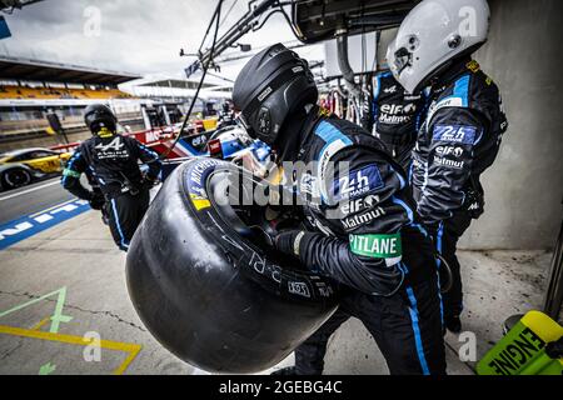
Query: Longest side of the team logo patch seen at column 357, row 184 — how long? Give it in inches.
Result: 5.2 inches
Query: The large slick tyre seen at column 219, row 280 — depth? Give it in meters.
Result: 0.839 meters
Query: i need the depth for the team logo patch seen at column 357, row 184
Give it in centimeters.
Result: 82.0 centimeters
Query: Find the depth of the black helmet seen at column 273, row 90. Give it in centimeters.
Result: 96.8 centimeters
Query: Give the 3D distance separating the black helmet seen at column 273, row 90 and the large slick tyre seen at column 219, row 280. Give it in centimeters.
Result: 57.3 centimeters
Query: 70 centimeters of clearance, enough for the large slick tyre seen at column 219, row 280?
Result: yes
